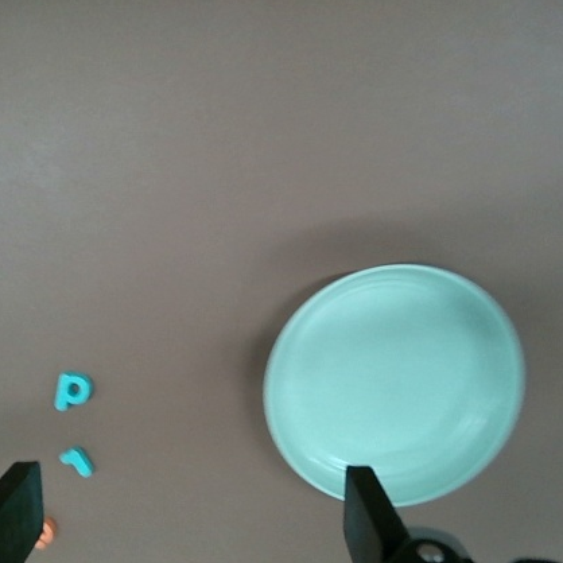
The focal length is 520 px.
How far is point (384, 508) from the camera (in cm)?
12.2
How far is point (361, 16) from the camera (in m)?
0.372
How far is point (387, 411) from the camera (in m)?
0.426
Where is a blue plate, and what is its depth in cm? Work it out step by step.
Position in the image: (395, 373)
Opposite edges: (268, 366), (520, 400)
Apparent size = sqrt((520 - 268)^2 + (400 - 366)^2) = 254 px
True size: about 19.9 cm
Depth = focal length * true size / apparent size = 520 * 19.9 / 254 = 40.7 cm
